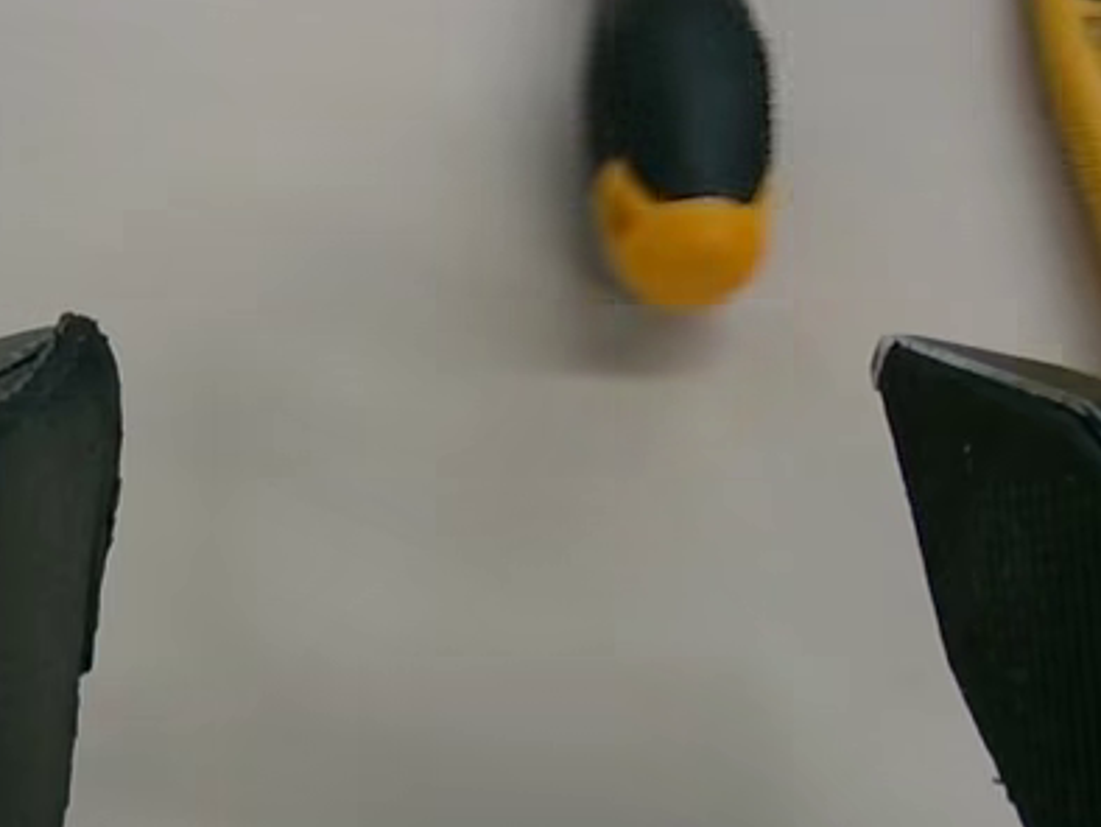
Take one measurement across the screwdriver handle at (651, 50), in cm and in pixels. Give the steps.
True size ~ 2.7 cm
Edges: (588, 50), (767, 50)
Size in the image = 767 - 588 = 179 px
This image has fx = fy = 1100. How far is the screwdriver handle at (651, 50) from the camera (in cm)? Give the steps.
Distance = focal length * true size / size in the image = 1100 * 2.7 / 179 = 16.6 cm
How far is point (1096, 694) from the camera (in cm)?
6.7
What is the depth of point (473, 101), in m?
0.18
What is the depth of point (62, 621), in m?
0.08
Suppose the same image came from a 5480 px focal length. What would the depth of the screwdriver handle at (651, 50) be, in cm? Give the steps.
Distance = focal length * true size / size in the image = 5480 * 2.7 / 179 = 82.7 cm
